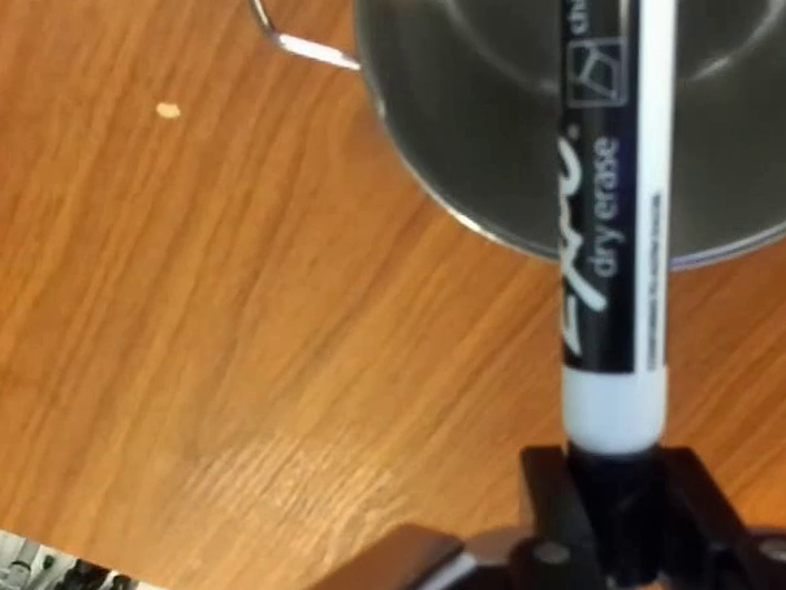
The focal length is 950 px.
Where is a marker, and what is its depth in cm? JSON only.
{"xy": [597, 326], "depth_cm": 15.1}
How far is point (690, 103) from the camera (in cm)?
22.1
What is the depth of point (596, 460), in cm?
16.0
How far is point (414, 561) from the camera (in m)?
0.12
